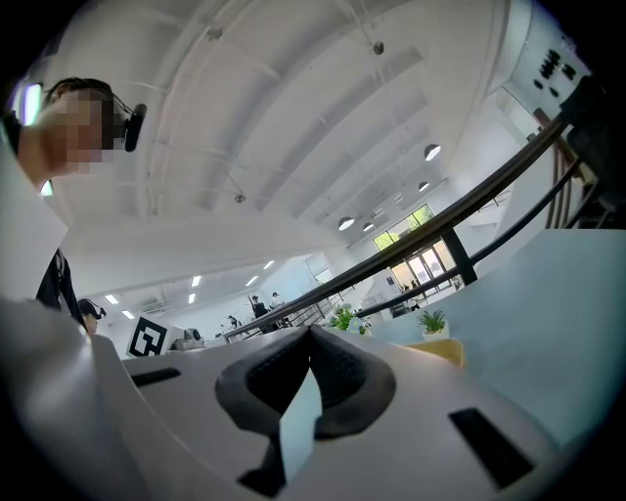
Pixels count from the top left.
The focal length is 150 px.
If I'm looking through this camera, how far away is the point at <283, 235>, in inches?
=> ~160.8 in
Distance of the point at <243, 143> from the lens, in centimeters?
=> ~194.8 cm
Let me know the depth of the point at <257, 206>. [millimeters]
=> ~3673 mm
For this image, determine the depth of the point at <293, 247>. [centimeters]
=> ~419.1 cm
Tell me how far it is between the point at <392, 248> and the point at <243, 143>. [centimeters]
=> ~268.1 cm
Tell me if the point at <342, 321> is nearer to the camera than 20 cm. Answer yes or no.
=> no
